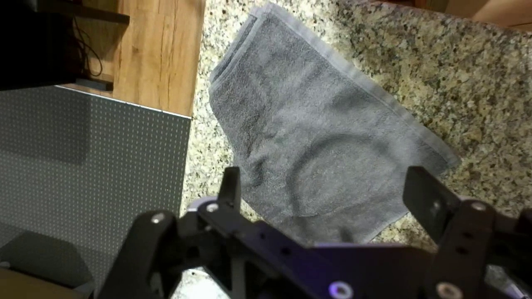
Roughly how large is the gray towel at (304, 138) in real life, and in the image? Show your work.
True span ≈ 40.1 cm
Endpoints: (216, 67), (400, 216)
Span in the image = √((400 − 216)² + (216 − 67)²) = 237 px
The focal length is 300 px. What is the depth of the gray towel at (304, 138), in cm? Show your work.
Distance = focal length × true span / span in the image = 300 × 40.1 / 237 = 50.8 cm
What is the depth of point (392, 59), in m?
0.477
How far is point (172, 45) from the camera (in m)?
1.410
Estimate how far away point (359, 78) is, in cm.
46.6
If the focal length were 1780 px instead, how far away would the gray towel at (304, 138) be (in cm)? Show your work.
Distance = focal length × true span / span in the image = 1780 × 40.1 / 237 = 301.2 cm
